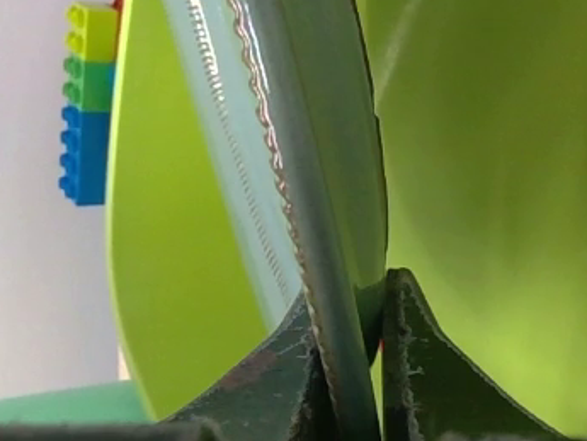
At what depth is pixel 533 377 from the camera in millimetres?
220

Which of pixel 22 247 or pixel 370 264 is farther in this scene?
pixel 22 247

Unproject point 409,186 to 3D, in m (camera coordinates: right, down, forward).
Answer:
(0.042, -0.012, 0.263)

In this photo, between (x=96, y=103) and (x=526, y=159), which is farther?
(x=96, y=103)

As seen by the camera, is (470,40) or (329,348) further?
(470,40)

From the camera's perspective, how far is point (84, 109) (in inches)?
18.62

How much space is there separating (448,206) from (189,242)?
0.13 meters

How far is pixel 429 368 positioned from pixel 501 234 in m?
0.14

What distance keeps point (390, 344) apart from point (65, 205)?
0.55 meters

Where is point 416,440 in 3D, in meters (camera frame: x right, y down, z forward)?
(0.012, 0.021, 0.070)

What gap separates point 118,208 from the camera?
0.32 m

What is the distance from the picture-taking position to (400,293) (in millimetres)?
124

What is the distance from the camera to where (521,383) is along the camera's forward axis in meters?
0.22

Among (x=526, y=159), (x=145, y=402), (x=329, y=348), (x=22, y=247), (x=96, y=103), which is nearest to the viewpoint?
(x=329, y=348)

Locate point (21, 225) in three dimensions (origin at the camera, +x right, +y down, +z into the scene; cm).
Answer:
(-21.0, 0.3, 60.5)

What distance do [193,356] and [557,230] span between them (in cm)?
16.5

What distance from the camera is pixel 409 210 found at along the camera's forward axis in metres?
0.26

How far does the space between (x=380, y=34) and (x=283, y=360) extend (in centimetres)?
19.4

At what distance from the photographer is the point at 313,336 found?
0.10m

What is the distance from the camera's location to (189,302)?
0.33 meters

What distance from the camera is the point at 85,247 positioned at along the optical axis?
0.63 meters

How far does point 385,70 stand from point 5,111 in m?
0.40

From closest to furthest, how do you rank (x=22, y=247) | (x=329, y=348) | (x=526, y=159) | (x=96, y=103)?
1. (x=329, y=348)
2. (x=526, y=159)
3. (x=96, y=103)
4. (x=22, y=247)
